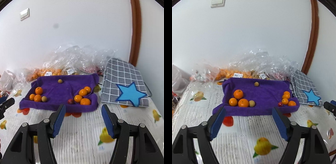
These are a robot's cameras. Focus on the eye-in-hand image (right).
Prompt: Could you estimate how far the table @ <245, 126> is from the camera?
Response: Roughly 0.232m

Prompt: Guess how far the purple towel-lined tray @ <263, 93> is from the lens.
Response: Roughly 0.390m

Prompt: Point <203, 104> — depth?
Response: Roughly 0.272m

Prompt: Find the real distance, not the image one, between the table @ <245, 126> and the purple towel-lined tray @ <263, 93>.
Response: Roughly 0.197m

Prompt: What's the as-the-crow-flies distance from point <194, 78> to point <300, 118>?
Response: Roughly 0.549m

